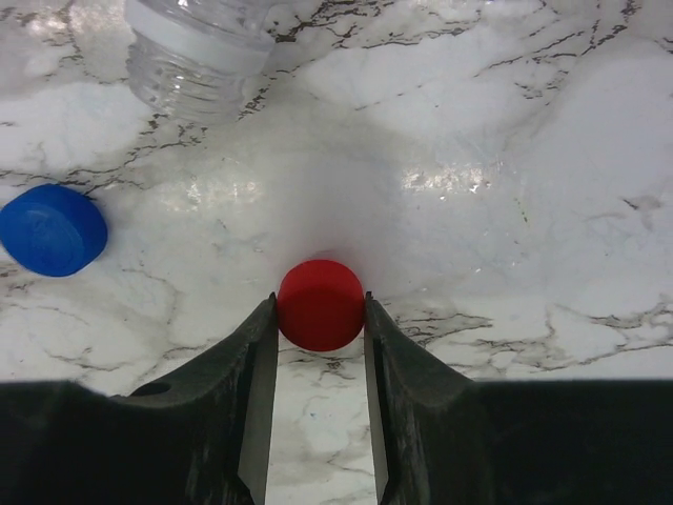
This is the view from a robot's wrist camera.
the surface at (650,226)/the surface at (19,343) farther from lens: The surface at (19,343).
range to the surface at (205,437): 0.07 m.
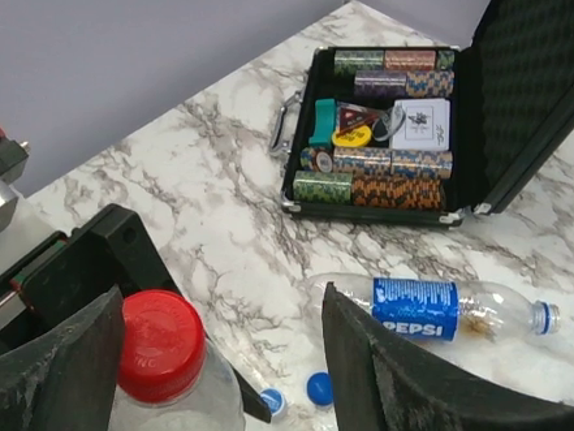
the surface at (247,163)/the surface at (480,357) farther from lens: The surface at (247,163).
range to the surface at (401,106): 0.69 m.
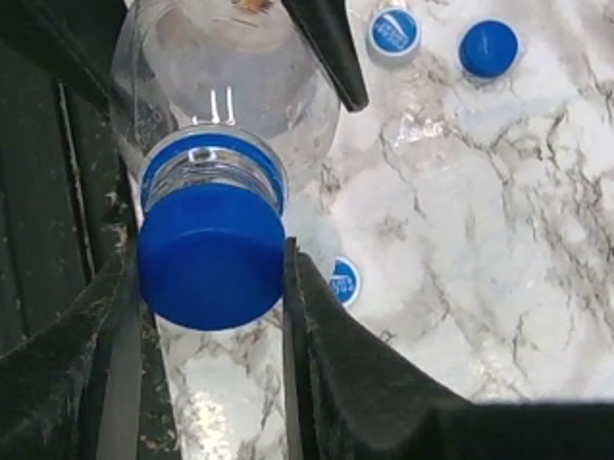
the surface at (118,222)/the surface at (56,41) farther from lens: The surface at (118,222).
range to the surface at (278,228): 0.15 m.
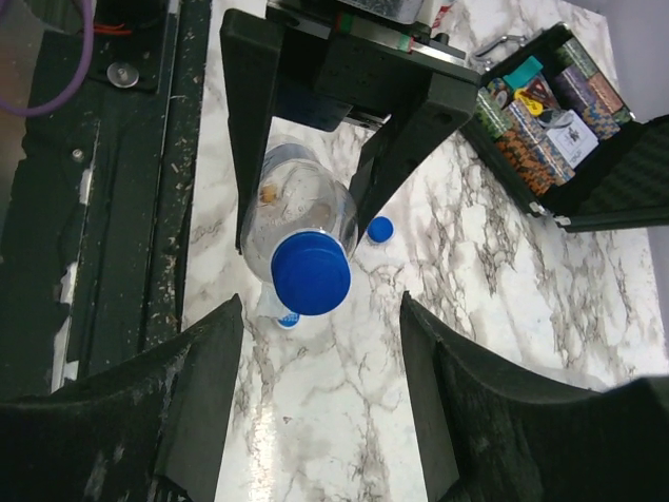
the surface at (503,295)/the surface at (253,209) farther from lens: The surface at (503,295).
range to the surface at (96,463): 0.06 m.
